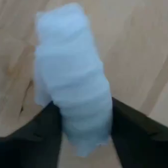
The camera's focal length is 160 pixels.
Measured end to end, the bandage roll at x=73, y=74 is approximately 78 mm.
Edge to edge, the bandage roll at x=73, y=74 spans 41 mm.
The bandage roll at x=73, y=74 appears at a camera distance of 76 mm.
